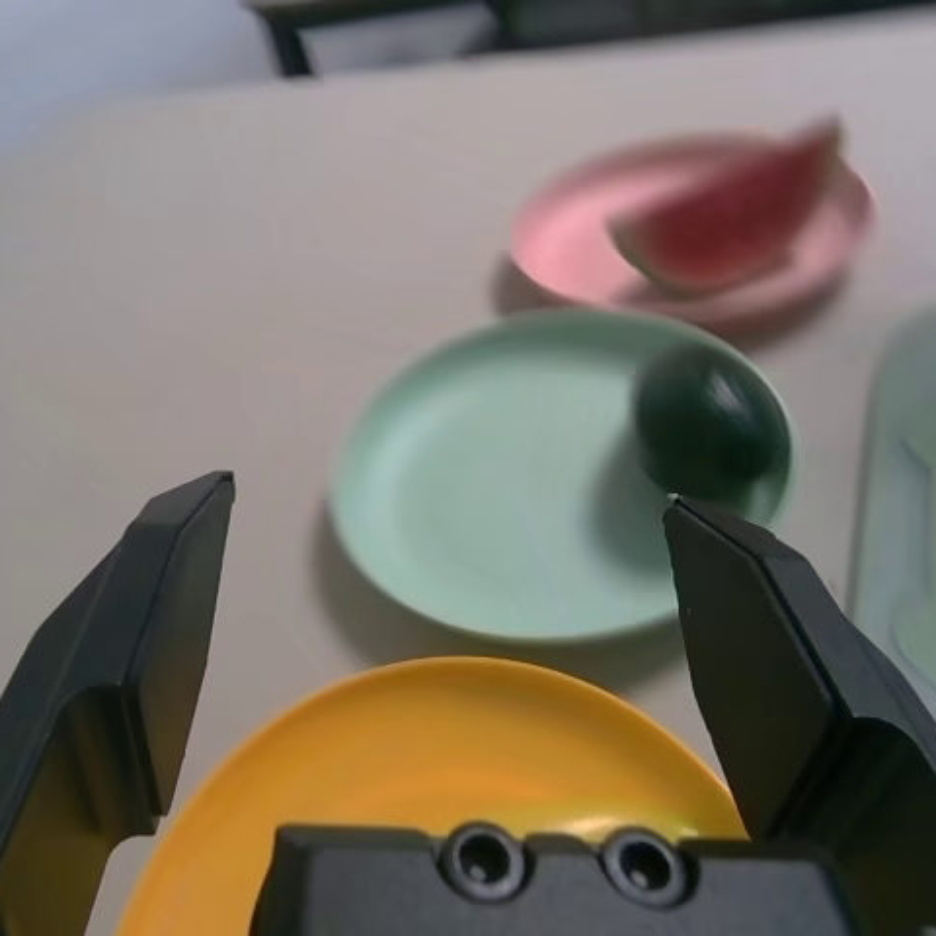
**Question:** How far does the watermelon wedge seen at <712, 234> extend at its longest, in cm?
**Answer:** Approximately 10.1cm.

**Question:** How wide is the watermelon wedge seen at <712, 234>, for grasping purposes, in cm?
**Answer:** Approximately 5.5cm.

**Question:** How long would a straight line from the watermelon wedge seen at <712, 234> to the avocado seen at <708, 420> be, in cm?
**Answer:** Approximately 14.1cm.

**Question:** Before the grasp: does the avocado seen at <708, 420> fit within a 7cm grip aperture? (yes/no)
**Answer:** Yes.

